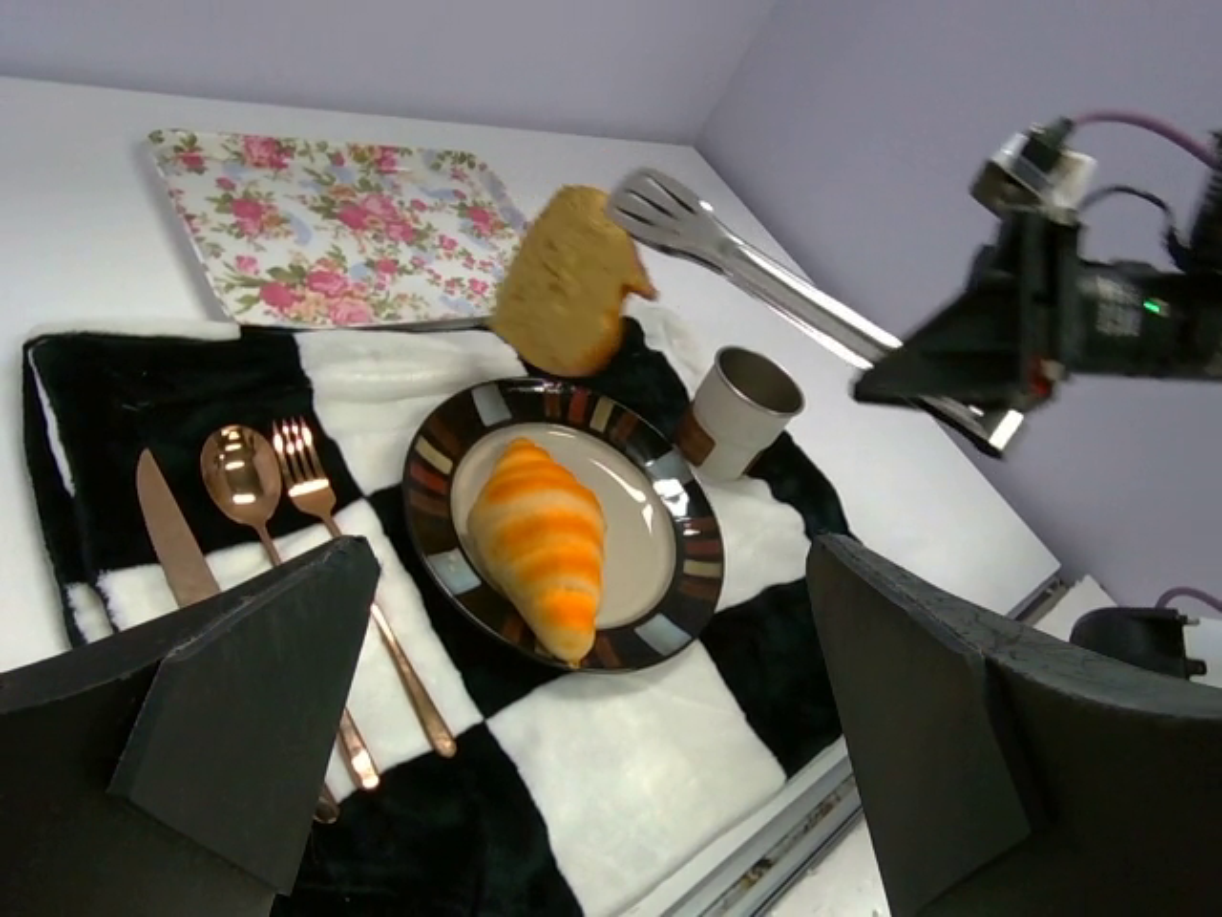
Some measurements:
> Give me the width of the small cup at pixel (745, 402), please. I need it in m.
0.067 m.
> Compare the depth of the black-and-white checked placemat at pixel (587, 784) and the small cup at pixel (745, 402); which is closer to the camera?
The black-and-white checked placemat.
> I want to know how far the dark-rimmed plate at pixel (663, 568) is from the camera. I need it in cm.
50.2 cm.
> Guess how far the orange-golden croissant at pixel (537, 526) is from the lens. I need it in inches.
16.6 in.
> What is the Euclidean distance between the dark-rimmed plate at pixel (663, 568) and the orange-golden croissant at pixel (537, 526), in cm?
11.6 cm.
